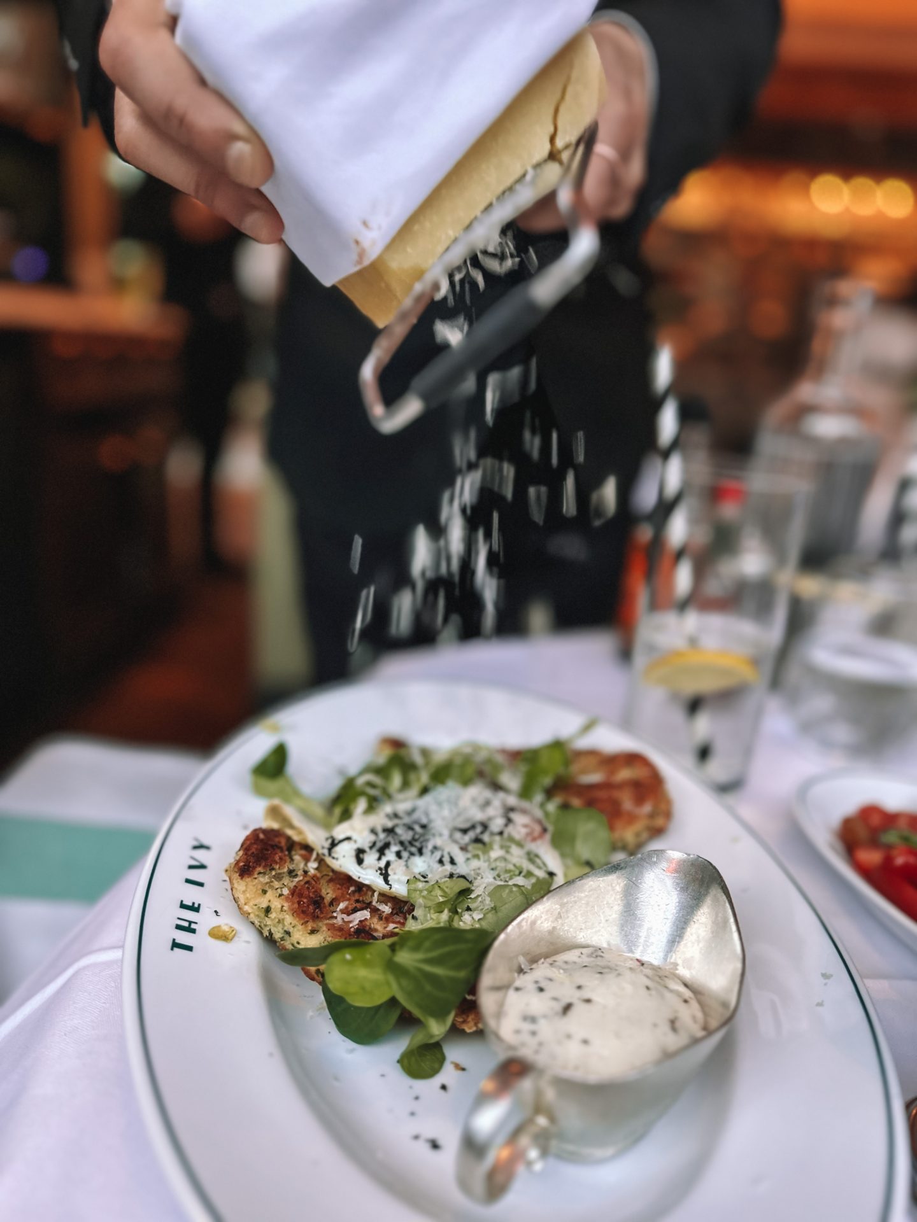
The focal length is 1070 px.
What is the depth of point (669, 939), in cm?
34.2
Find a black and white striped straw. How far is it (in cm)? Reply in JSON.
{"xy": [676, 533], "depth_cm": 48.4}
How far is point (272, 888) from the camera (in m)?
0.35
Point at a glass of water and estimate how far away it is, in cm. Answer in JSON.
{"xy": [716, 616], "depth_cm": 53.0}
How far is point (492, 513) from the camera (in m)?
0.40
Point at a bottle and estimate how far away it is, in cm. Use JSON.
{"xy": [829, 423], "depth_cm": 61.8}
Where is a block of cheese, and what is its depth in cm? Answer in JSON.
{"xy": [487, 175], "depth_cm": 34.0}
